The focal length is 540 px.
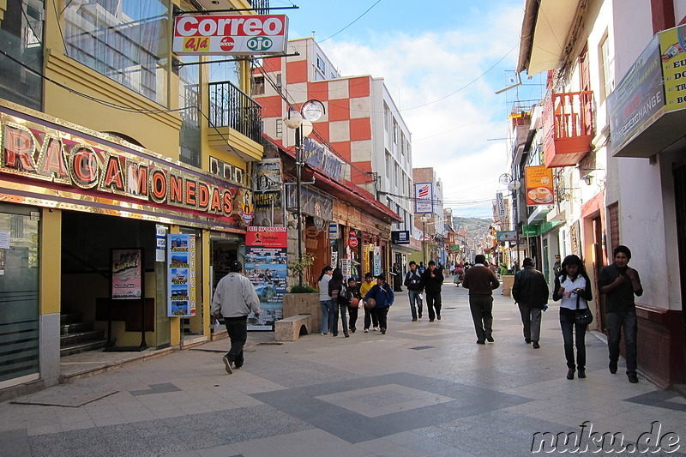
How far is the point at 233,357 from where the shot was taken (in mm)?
8516

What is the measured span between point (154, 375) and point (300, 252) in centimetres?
639

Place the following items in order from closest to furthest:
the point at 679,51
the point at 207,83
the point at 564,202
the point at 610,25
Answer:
the point at 679,51
the point at 610,25
the point at 207,83
the point at 564,202

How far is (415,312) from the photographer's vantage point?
50.8 feet

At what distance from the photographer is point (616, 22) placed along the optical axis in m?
8.62

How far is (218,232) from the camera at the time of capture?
12781 millimetres

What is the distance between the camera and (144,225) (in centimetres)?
1080

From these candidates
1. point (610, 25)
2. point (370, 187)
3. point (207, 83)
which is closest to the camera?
point (610, 25)

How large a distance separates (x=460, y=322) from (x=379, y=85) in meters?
22.5

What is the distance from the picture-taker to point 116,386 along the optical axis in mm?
7562

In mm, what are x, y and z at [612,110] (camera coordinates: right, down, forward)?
(3766, -1652, 7516)

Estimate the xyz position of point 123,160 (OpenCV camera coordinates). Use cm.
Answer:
(-372, -114, 909)

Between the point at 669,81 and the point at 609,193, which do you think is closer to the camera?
the point at 669,81

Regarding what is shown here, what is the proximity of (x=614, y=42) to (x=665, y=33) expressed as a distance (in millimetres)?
3784

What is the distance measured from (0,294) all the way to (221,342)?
5.66 meters

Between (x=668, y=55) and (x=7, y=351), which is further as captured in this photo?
(x=7, y=351)

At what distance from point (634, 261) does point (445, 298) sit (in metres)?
17.1

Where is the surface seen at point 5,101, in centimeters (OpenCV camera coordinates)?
(-422, -159, 673)

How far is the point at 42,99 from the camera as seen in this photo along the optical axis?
7645 mm

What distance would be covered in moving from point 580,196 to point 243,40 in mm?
9102

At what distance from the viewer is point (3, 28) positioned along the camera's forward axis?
7.26 meters

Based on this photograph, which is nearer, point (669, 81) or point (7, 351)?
point (669, 81)

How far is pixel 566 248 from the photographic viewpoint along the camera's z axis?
17.9m
